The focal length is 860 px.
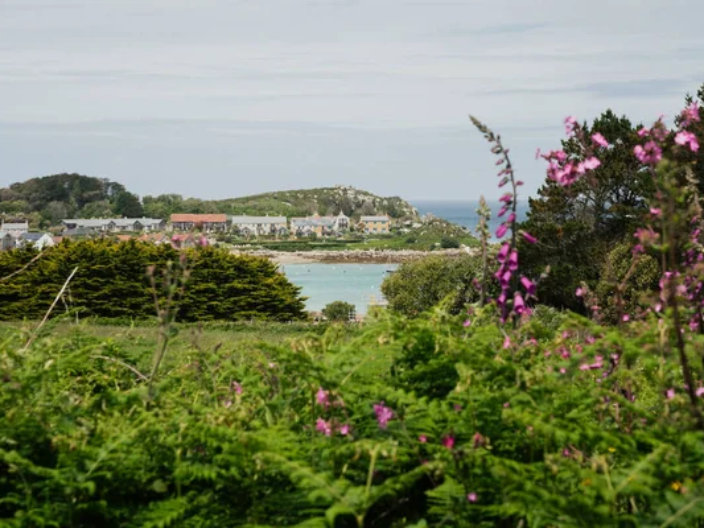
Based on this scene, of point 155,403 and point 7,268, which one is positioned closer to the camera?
point 155,403

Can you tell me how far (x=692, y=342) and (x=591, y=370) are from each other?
0.70 meters

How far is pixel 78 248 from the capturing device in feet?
84.1

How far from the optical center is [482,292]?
12.8 ft

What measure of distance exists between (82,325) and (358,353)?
1.91 metres

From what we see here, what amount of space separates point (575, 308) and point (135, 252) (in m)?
16.2

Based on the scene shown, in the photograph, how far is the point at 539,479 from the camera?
2.53 m

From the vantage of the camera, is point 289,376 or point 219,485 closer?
point 219,485

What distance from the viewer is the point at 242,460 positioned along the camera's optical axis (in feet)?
8.31

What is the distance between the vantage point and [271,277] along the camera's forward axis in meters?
26.6

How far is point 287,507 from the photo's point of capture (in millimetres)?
2575

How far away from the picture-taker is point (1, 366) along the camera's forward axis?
2610mm

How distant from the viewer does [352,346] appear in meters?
3.09

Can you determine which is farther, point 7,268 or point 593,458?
point 7,268

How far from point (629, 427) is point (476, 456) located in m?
1.06

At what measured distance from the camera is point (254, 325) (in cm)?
2277

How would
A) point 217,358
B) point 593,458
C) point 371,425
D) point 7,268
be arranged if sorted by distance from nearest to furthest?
point 593,458 < point 371,425 < point 217,358 < point 7,268

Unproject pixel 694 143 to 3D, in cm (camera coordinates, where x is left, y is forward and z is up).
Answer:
(-146, 368, 51)

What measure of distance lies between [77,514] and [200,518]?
0.38 m

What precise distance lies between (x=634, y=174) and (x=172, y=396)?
29.1 m

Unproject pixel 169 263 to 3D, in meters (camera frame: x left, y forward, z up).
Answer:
(0.65, 3.06, 0.00)

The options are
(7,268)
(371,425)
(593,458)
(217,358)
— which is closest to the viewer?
(593,458)

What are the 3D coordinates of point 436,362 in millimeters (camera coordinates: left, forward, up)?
(-288, 2927, -335)
